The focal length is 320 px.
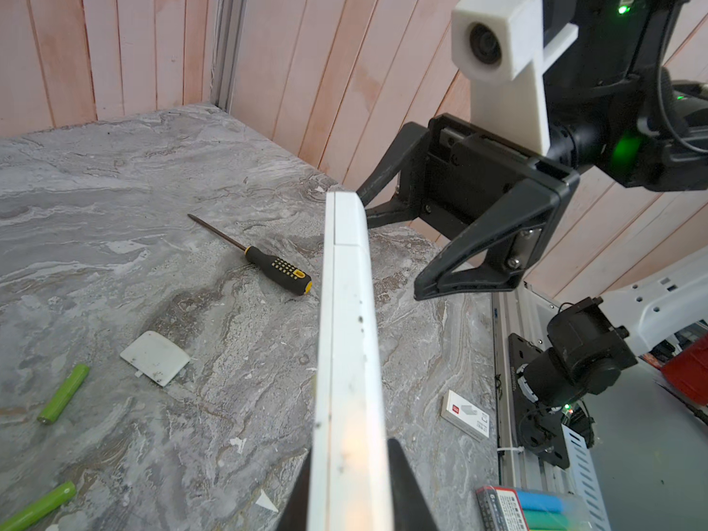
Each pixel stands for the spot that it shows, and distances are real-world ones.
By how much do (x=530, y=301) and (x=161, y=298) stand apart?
0.660 metres

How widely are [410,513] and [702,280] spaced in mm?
463

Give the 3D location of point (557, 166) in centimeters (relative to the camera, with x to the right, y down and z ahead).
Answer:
(11.4, -5.1, 18.2)

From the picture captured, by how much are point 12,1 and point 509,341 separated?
778 mm

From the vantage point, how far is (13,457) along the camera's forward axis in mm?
211

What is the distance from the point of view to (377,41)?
62.0 cm

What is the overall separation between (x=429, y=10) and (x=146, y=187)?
21.26 inches

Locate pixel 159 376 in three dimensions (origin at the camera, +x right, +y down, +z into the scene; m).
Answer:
(-0.171, 0.092, 0.280)

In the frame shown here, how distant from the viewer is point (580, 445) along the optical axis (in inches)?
17.36

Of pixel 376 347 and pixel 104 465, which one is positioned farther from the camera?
pixel 104 465

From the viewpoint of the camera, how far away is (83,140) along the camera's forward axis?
0.454 meters

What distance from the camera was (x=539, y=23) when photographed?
0.139 metres

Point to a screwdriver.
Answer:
[277, 267]

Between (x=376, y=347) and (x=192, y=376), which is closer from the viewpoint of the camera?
(x=376, y=347)

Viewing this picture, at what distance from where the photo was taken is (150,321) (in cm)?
31.5

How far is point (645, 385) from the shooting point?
0.630m

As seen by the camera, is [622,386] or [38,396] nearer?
[38,396]

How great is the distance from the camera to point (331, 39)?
642 mm
